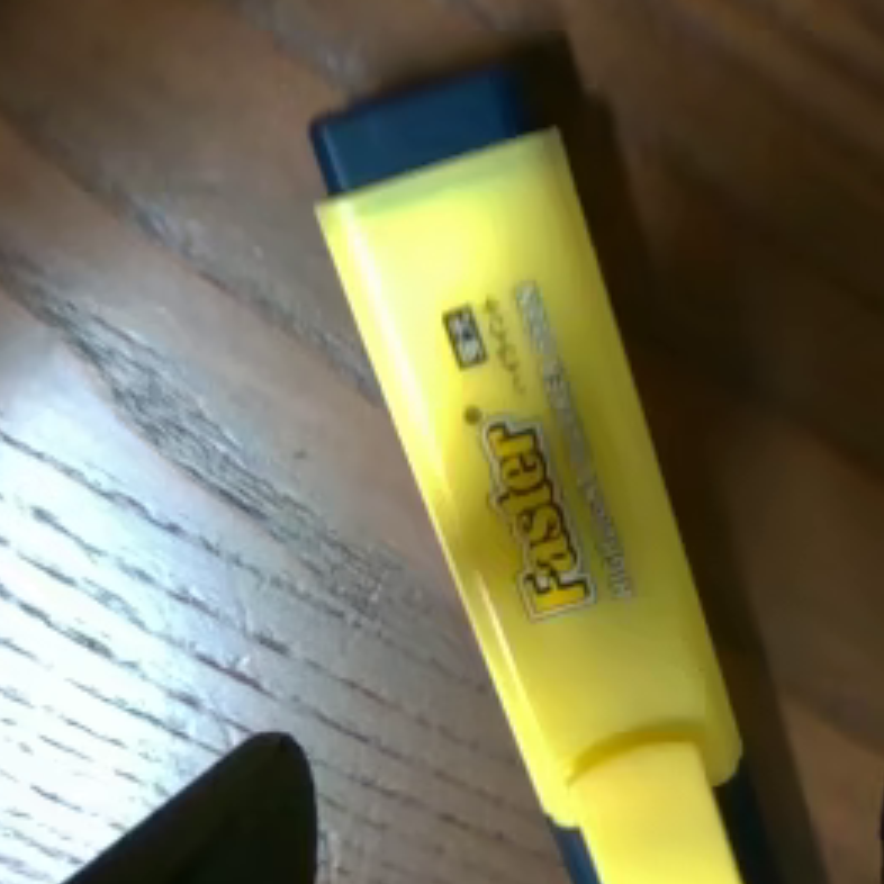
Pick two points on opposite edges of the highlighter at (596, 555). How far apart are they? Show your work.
Physical size ~ 2.4 cm
Edge pixels: (459, 596), (676, 532)
Size in the image = sqrt((676 - 459)**2 + (596 - 532)**2) = 226 px
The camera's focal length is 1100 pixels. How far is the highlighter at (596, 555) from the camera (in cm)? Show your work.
Depth = focal length * physical size / size in the image = 1100 * 2.4 / 226 = 11.7 cm
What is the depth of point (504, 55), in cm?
11.6
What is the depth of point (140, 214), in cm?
11.9
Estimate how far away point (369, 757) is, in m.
0.137
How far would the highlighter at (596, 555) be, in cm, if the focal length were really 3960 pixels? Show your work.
Depth = focal length * physical size / size in the image = 3960 * 2.4 / 226 = 42.1 cm
